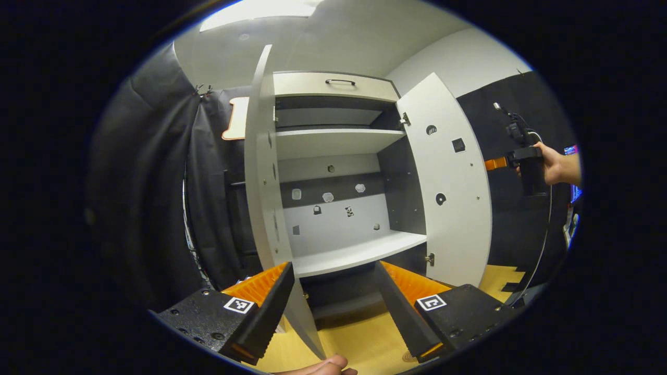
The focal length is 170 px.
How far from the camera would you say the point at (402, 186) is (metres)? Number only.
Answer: 0.625
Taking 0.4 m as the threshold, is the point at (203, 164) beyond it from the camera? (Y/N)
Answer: Y.
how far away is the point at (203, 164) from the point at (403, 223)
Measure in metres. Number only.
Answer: 0.954
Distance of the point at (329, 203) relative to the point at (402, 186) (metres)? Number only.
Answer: 0.311
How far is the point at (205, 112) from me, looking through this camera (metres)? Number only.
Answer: 0.624
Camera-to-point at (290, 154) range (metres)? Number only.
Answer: 0.620
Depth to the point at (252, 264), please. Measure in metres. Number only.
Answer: 0.629
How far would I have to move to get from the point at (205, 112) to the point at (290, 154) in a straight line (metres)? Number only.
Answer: 0.645
